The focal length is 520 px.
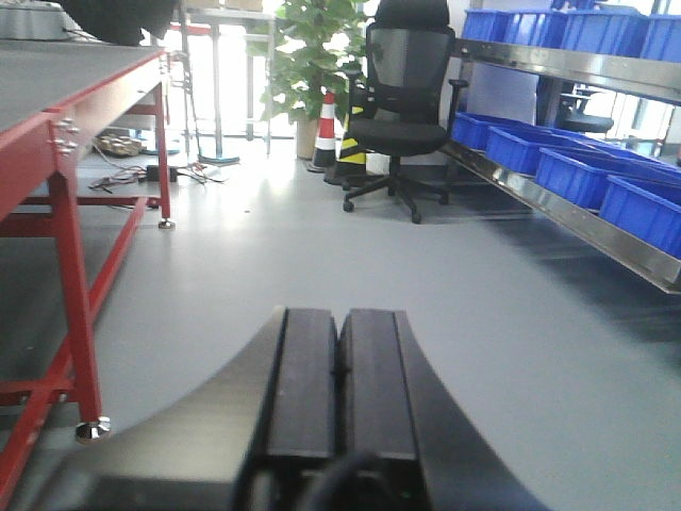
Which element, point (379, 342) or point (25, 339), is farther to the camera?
point (25, 339)

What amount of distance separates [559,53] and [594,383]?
1.204m

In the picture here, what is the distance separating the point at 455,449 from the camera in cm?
7.7

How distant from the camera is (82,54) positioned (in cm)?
208.6

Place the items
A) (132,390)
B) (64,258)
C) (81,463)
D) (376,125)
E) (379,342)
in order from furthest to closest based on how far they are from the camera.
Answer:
1. (376,125)
2. (132,390)
3. (64,258)
4. (379,342)
5. (81,463)

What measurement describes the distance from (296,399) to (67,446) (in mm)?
1422

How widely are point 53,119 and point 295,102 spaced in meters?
2.686

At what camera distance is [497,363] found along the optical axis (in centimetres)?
167.8

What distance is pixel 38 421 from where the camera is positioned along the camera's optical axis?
3.949 feet

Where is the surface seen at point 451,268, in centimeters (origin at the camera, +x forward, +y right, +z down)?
(228.2, 51.5, 16.5)

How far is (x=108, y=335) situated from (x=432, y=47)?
2164 millimetres

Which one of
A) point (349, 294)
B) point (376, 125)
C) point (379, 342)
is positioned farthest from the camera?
point (376, 125)

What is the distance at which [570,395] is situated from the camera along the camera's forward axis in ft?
5.106

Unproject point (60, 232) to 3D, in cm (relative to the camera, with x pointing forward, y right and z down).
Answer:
(114.8, -56.3, 0.7)

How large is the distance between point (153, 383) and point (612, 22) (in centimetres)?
186.2

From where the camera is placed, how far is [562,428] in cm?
143.1

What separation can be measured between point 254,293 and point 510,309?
938mm

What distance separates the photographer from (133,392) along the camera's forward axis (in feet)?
4.844

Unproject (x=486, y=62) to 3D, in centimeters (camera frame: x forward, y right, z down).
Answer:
(265.4, 76.3, -81.0)

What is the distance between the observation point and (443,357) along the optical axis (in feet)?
5.557

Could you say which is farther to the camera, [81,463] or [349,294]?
[349,294]

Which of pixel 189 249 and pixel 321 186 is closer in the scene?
pixel 189 249

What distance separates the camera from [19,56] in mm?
1910
